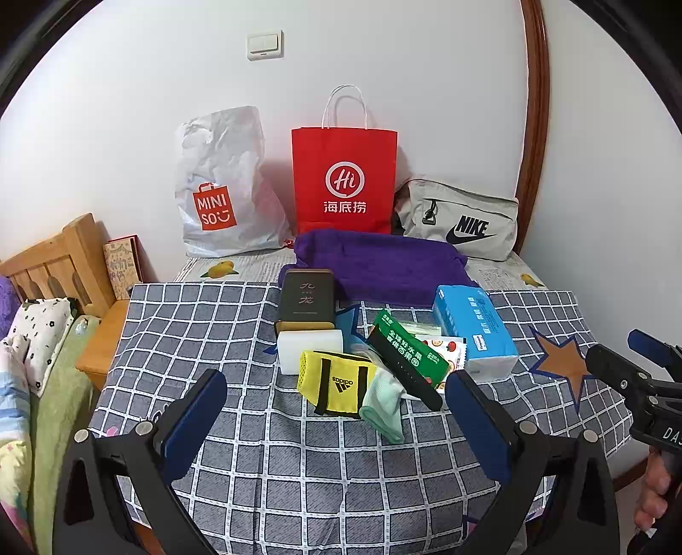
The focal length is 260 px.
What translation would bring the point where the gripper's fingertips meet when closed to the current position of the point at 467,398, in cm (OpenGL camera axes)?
(4.9, -0.4, 4.6)

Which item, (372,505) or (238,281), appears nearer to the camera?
(372,505)

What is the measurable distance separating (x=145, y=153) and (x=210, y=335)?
61.1cm

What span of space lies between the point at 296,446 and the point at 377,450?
0.089 metres

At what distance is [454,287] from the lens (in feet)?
1.308

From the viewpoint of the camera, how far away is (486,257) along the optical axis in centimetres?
59.5

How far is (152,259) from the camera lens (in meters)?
0.725

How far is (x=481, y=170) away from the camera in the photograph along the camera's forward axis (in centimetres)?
64.4

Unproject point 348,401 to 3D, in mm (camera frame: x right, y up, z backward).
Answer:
(14, -117, -278)

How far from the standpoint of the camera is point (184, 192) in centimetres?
45.7

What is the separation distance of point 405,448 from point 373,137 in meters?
0.555

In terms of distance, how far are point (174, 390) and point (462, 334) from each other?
394 mm

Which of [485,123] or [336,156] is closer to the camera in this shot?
[336,156]

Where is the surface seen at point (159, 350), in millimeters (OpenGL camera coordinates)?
(-279, -84, -338)

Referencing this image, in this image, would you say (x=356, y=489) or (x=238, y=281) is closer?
(x=356, y=489)

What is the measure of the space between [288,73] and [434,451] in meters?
0.794

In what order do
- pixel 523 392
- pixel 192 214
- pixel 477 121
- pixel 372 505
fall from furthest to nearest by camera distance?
pixel 477 121
pixel 192 214
pixel 523 392
pixel 372 505

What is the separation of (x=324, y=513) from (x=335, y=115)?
754mm

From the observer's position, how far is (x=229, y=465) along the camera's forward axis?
225 millimetres

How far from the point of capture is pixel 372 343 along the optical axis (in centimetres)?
33.7

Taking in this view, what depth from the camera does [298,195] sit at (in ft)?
1.855

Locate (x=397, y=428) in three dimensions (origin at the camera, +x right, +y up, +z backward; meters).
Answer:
(0.068, -0.148, -0.263)

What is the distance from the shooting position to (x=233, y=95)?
48.2cm

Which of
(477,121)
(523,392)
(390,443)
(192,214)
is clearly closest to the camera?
(390,443)

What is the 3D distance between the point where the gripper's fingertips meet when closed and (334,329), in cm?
20.9

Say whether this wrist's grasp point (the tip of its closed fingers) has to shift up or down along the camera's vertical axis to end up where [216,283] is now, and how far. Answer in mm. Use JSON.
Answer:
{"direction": "up", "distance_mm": 60}

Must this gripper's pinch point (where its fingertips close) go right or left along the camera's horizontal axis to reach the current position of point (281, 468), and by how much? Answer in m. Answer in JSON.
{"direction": "left", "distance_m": 0.057}
